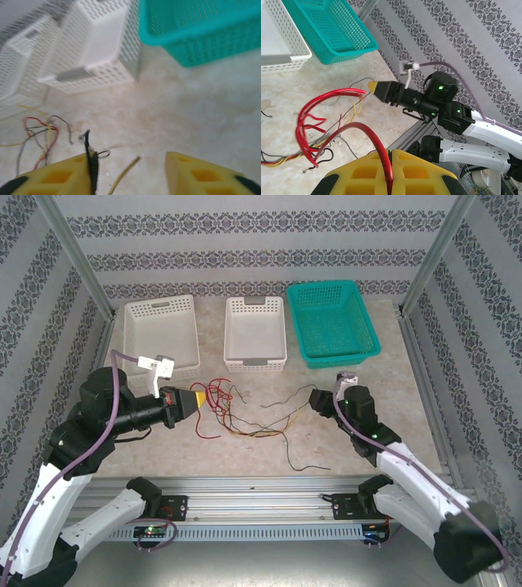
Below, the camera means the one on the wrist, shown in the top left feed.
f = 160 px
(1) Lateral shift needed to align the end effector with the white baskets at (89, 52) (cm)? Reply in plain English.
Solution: To be in line with the white baskets at (89, 52), the fingertips should slide 11.2 centimetres left.
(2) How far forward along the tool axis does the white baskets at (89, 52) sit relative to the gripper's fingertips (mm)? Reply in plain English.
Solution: Only counting the approach direction, the white baskets at (89, 52) is forward of the fingertip plane by 390 millimetres.
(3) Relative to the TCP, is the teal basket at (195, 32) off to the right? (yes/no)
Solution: yes
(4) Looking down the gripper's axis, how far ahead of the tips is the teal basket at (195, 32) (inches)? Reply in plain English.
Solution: In the gripper's forward direction, the gap from the tips to the teal basket at (195, 32) measures 4.3 inches.
